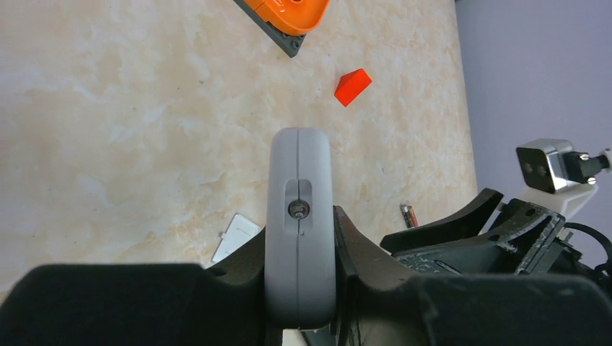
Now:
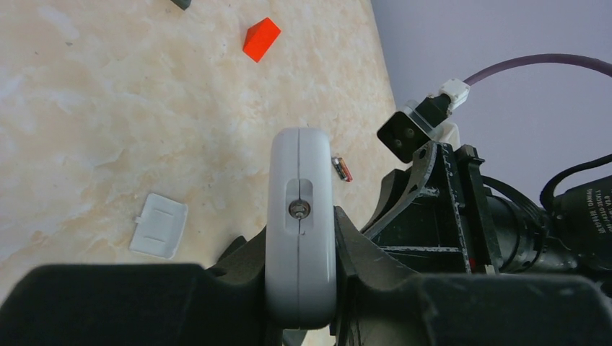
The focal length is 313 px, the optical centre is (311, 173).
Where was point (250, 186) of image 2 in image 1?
hidden
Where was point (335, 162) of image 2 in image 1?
[404, 210]
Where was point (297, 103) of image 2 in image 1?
[376, 148]
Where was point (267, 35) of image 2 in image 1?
[358, 83]
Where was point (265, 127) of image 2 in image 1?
[343, 167]
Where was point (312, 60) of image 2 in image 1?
[396, 108]
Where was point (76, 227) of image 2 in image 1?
[177, 233]
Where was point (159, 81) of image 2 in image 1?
[261, 117]
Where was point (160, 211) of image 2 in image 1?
[242, 231]
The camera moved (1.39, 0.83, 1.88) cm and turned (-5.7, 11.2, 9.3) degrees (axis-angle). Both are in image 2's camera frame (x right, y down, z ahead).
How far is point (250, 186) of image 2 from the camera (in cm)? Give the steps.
Same point in image 1: hidden, so can't triangulate
Depth by eye ≈ 35.1 cm
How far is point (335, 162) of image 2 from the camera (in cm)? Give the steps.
Same point in image 1: (404, 210)
Lens distortion: small
Corrected for the turn = (404, 210) rotated by (5.7, -11.2, -9.3) degrees = (342, 168)
Disparity in x = 342 - 335 = 7 px, too small to triangulate
Depth by eye ≈ 49.2 cm
